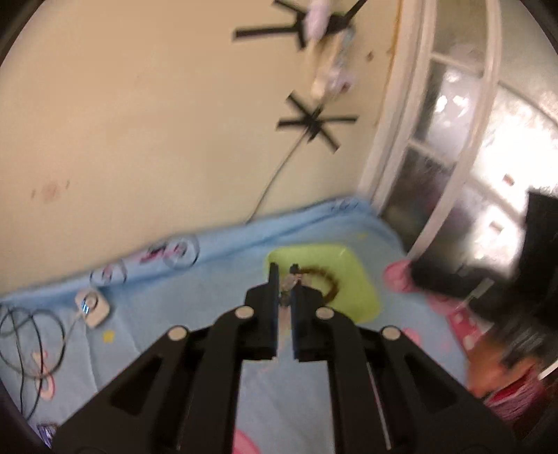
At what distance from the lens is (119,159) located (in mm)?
245

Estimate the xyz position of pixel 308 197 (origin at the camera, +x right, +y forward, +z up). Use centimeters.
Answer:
(6.9, 53.3, 6.1)

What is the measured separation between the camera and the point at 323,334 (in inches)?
2.86

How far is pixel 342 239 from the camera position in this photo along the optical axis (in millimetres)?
500

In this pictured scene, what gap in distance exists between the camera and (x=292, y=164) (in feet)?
1.46

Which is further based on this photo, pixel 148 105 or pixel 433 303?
pixel 433 303

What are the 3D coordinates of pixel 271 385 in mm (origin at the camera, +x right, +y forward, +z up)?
(-12, 231, -220)

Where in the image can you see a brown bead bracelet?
[330, 279]

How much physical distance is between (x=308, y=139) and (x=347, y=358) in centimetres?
43.3

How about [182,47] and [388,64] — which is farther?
[388,64]

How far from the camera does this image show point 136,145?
25.2 cm

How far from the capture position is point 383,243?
0.51 meters

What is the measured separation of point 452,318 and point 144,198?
65.3cm

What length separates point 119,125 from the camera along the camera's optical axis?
0.717 feet

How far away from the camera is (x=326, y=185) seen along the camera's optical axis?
0.55 m

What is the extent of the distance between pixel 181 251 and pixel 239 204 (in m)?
0.15

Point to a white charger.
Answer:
(93,307)

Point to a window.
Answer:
(471,147)

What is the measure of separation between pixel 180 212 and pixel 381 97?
1.850 feet

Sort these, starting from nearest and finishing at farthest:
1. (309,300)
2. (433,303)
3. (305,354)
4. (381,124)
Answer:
(305,354) → (309,300) → (433,303) → (381,124)

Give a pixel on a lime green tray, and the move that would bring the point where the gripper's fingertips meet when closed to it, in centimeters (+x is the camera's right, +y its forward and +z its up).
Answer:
(352, 279), offset (13.4, 24.4, -7.2)
